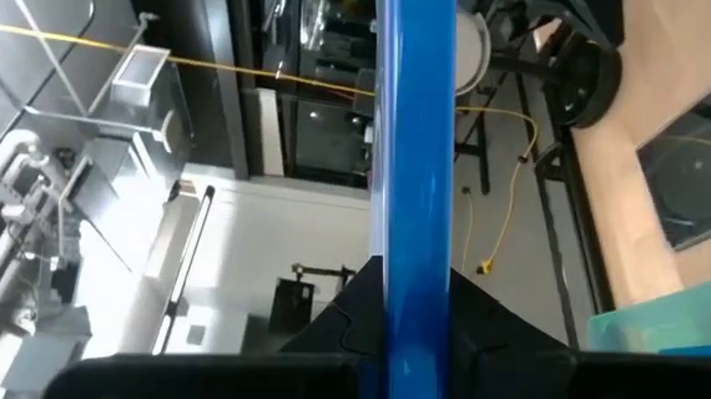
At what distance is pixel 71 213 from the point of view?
9.075 ft

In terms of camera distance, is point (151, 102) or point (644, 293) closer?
point (644, 293)

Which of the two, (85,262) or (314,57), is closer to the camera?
(85,262)

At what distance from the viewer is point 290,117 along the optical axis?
476.6cm

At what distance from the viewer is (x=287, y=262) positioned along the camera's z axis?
4.37 m

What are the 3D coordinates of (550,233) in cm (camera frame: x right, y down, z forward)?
(109.5, 19.3, 224.4)

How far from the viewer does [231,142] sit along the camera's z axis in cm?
490.2

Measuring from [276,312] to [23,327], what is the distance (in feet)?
5.49

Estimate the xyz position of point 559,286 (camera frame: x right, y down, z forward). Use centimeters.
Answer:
(107.2, 45.6, 209.7)

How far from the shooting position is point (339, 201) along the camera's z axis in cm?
511.0

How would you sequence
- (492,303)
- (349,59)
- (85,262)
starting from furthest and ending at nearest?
(349,59) → (85,262) → (492,303)

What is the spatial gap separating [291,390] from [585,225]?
0.66 metres

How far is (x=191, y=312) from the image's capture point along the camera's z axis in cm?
372.5

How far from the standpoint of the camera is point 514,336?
0.06 meters

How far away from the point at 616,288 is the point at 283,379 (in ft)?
2.04

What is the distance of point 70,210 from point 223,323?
5.452ft

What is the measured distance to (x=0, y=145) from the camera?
2.44 metres

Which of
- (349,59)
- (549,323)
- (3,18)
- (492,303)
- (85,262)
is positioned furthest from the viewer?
(349,59)

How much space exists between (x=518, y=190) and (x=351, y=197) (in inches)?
108.59

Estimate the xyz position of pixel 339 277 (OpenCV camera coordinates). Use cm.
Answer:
(-13.5, 66.9, 346.5)

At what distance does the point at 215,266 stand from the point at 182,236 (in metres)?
0.47

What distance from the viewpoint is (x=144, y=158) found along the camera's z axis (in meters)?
3.68

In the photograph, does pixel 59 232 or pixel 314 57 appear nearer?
pixel 59 232
